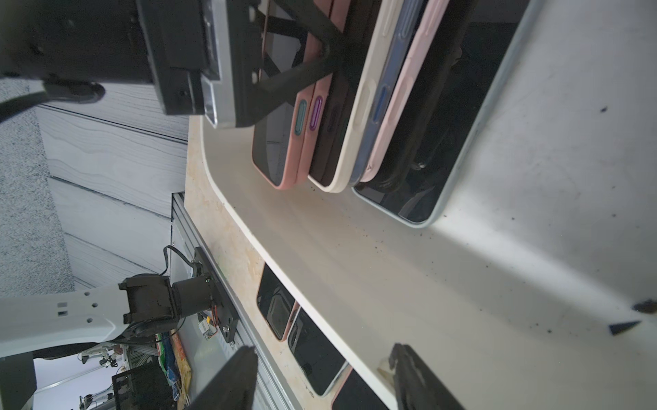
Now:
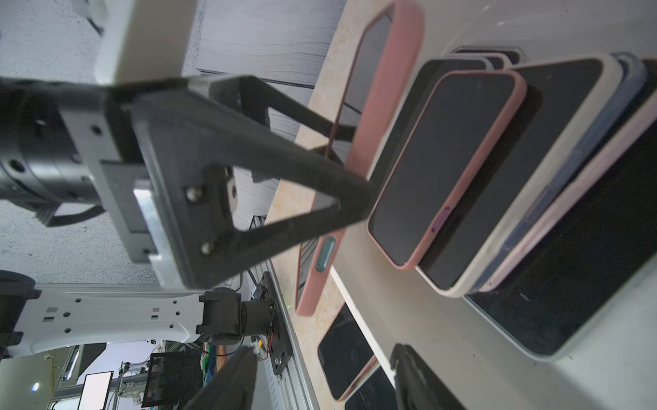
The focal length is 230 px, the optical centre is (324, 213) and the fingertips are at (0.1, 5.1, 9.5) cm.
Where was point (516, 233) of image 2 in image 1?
[379, 102]
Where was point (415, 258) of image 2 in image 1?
[291, 169]
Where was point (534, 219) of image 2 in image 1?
[393, 83]
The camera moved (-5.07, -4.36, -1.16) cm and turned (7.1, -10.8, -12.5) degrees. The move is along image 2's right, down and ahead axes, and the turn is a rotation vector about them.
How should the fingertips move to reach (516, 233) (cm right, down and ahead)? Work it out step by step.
Match in image 1: (379, 102)
Lens distortion: small, but non-square pixels can throw off triangulation
Estimated depth ≈ 14.0 cm
Right of the camera = (x − centre x) × depth / focal length = (516 − 324) × 14.0 / 230 = 11.7 cm
Down from the camera = (y − centre y) × depth / focal length = (233 − 213) × 14.0 / 230 = 1.2 cm
Offset = (right, down, depth) − fingertips = (11.7, 1.2, 14.0) − (0.1, 5.1, 9.5) = (11.6, -3.9, 4.5) cm
Between the fingers? no
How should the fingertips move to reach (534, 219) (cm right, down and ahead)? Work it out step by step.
Match in image 1: (393, 83)
Lens distortion: small, but non-square pixels can throw off triangulation
Estimated depth ≈ 13.6 cm
Right of the camera = (x − centre x) × depth / focal length = (534 − 324) × 13.6 / 230 = 12.4 cm
Down from the camera = (y − centre y) × depth / focal length = (219 − 213) × 13.6 / 230 = 0.4 cm
Offset = (right, down, depth) − fingertips = (12.4, 0.4, 13.6) − (0.1, 5.1, 9.5) = (12.3, -4.7, 4.1) cm
Between the fingers? no
